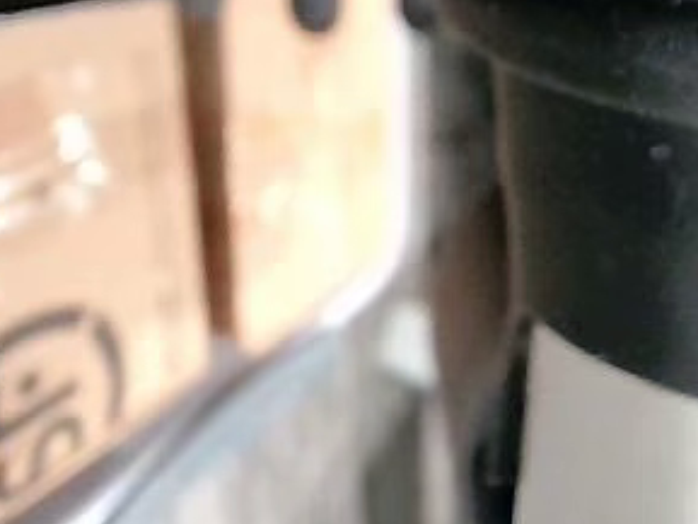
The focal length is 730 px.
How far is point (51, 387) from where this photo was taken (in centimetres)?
31.8

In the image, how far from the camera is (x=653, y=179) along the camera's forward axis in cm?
7.6

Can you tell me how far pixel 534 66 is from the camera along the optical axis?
6.5cm

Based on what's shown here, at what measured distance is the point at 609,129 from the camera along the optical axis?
2.90 inches

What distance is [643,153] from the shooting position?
74 millimetres

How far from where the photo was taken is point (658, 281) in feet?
0.281

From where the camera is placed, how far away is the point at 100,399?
1.136 feet

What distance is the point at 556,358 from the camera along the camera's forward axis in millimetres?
103

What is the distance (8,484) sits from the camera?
1.012 ft

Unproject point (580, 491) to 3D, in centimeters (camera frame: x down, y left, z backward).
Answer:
(3.3, -3.4, -11.4)
